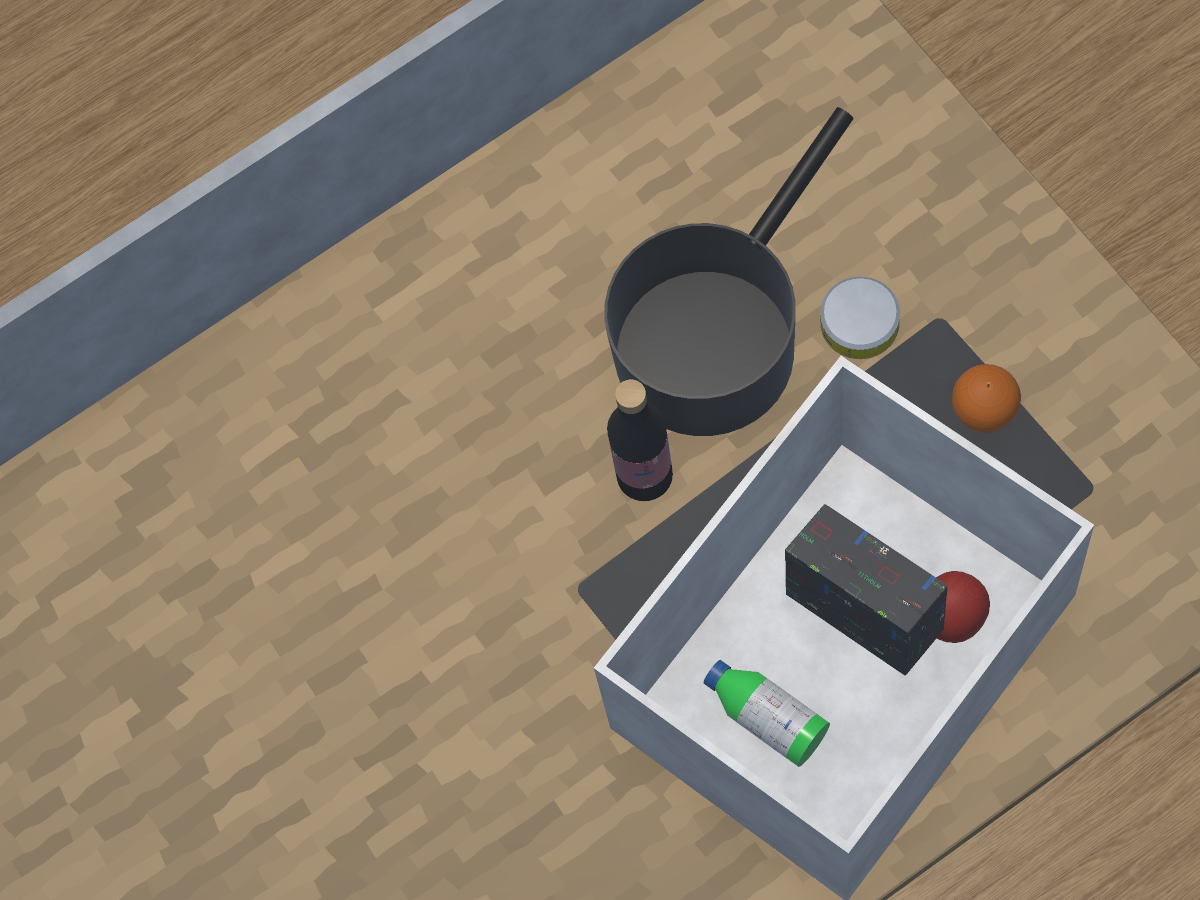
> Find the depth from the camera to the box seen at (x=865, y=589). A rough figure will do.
2.7 metres
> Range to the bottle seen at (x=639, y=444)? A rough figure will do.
2.8 metres
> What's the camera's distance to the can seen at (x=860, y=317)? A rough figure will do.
3.0 metres
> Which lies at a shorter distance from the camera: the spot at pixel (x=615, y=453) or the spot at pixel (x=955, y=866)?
the spot at pixel (x=615, y=453)
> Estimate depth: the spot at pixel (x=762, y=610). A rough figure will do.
2.9 metres
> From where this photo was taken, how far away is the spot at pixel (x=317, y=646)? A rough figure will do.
2.9 metres
